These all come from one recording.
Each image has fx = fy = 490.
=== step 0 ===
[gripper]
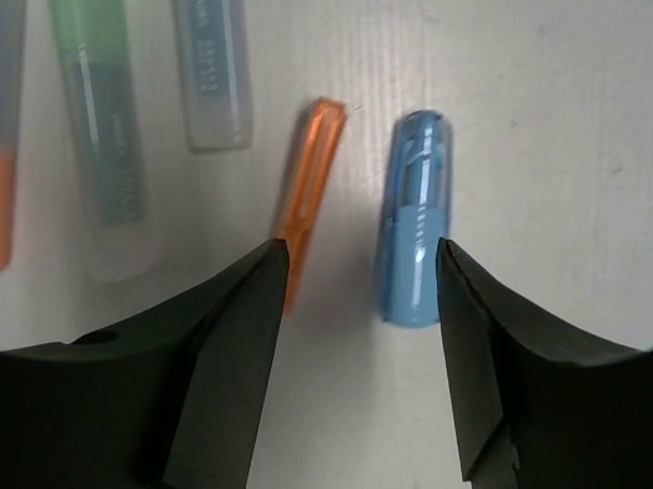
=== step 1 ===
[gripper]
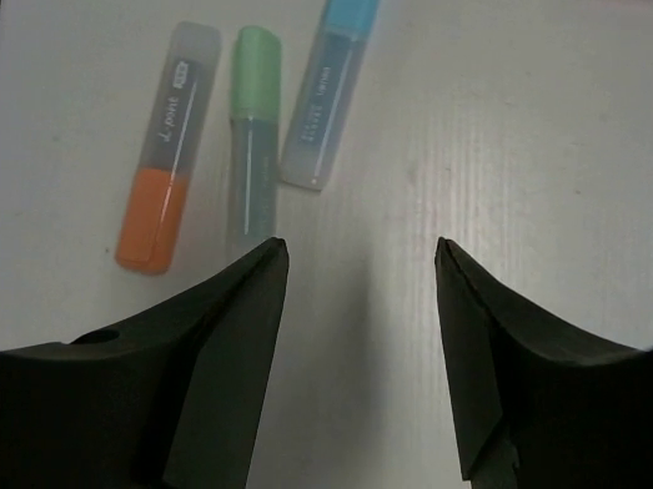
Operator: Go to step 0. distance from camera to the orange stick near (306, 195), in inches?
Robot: 6.8 inches or so.
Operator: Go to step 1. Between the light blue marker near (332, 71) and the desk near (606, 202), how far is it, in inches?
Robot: Just about 5.9 inches.
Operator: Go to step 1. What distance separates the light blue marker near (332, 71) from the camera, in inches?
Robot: Around 9.2 inches.
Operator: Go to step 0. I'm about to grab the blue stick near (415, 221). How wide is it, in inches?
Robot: I'd put it at 1.1 inches.
